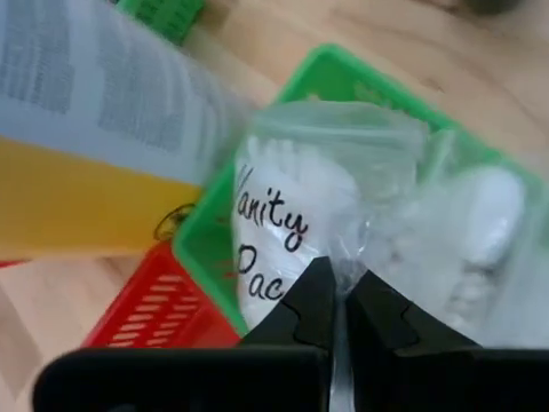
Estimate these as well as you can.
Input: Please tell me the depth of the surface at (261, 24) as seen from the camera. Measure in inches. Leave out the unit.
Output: 9.2
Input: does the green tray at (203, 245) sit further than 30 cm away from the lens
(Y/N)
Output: N.
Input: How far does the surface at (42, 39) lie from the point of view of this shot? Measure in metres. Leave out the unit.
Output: 0.102
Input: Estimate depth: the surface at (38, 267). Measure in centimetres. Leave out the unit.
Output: 30.4
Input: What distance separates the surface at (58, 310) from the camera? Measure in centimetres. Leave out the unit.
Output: 28.8
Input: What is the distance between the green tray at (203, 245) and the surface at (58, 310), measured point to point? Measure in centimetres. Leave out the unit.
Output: 18.1
